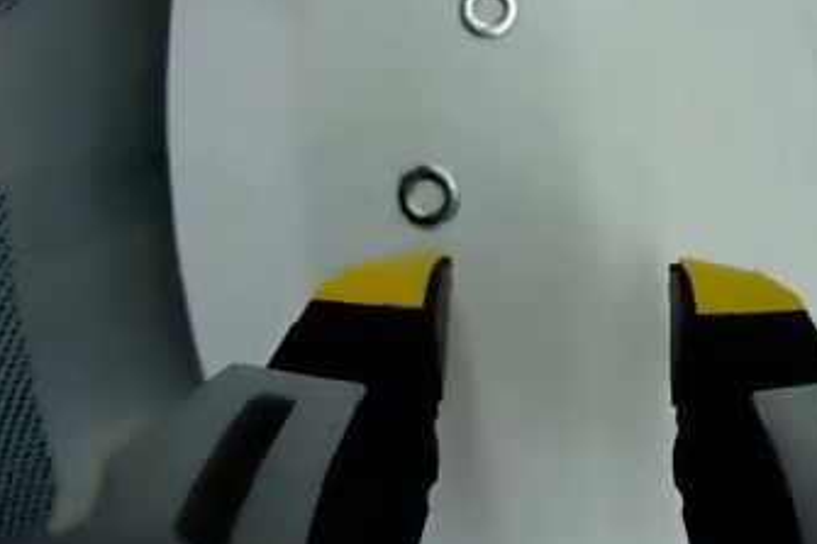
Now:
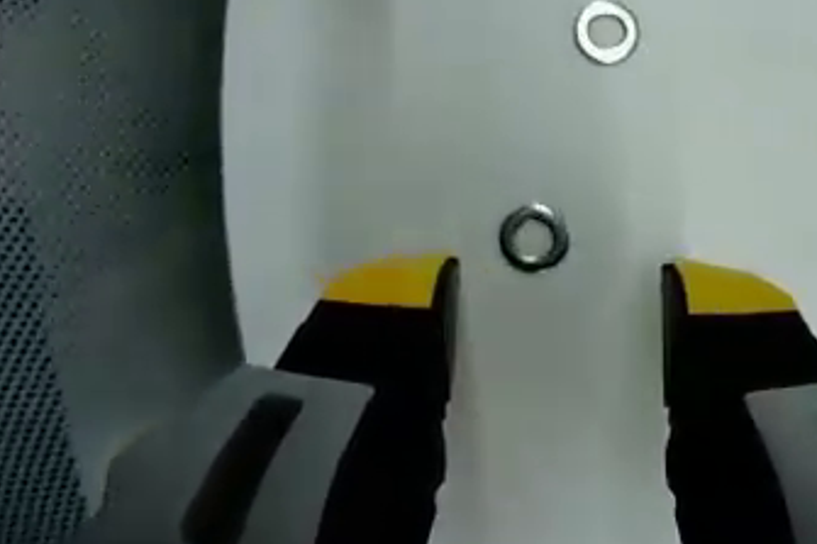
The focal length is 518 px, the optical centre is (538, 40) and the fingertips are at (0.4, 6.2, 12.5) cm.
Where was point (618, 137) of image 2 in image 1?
[504, 103]
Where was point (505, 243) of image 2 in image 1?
[404, 202]
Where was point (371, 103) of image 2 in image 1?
[293, 88]
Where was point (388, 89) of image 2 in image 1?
[307, 74]
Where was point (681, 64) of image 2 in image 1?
[568, 36]
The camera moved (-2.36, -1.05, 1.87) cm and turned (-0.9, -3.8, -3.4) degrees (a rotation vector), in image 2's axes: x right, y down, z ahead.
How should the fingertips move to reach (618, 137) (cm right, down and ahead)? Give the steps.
In image 1: (504, 103)
Lens distortion: small
Corrected for the turn = (504, 103) rotated by (0.9, 3.8, 3.4) degrees = (535, 94)
Disparity in x = 535 - 618 = -83 px
Pixels from centre = 535 - 538 = -3 px
Depth = (focal length · move right - pixels from centre · move ahead) / disparity = (518 · (-2.36) - (-3) · 1.87) / (-83) = (-1222.48 - (-5.61)) / (-83) = -1216.87 / (-83) = 14.7 cm
Right of the camera = (x - centre x) · depth / focal length = (618 - 538) · 14.7 / 518 = 2.3 cm
Down from the camera = (y - centre y) · depth / focal length = (137 - 40) · 14.7 / 518 = 2.8 cm
From the fingertips = (right, down, depth) - fingertips = (2.3, 2.8, 14.7) - (0.4, 6.2, 12.5) = (1.9, -3.4, 2.2) cm
Is that point where the fingertips would close? no
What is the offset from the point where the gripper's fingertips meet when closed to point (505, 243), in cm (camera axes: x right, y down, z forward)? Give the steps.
In image 1: (404, 202)
Lens distortion: too large to triangulate
Depth by eye ≈ 13.5 cm
Right of the camera ≈ -0.9 cm
Down from the camera ≈ 5.6 cm
From the fingertips = (right, down, depth) - fingertips = (-0.9, 5.6, 13.5) - (0.4, 6.2, 12.5) = (-1.3, -0.6, 1.0) cm
Is that point where the fingertips would close? maybe
